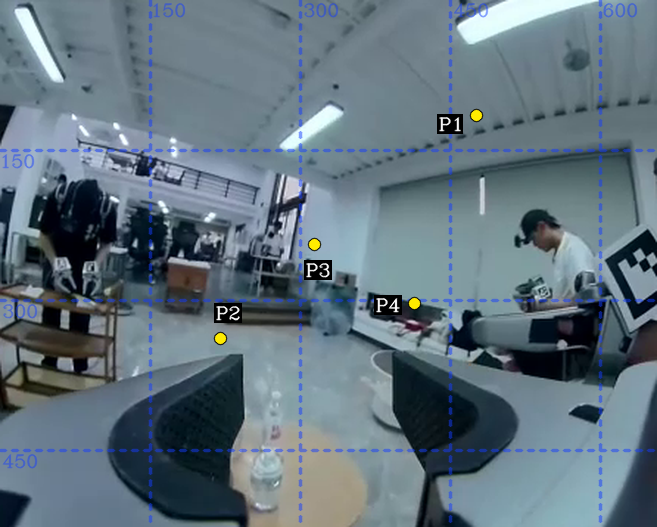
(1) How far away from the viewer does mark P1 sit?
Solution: 6.1 ft
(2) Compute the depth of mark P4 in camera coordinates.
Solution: 9.9 ft
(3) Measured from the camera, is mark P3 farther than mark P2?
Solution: yes
